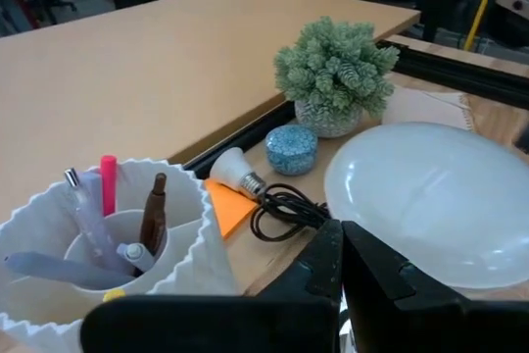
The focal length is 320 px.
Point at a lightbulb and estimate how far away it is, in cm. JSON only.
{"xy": [233, 173], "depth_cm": 34.2}
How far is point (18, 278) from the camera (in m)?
0.161
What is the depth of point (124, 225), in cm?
20.6
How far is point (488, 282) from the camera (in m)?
0.117
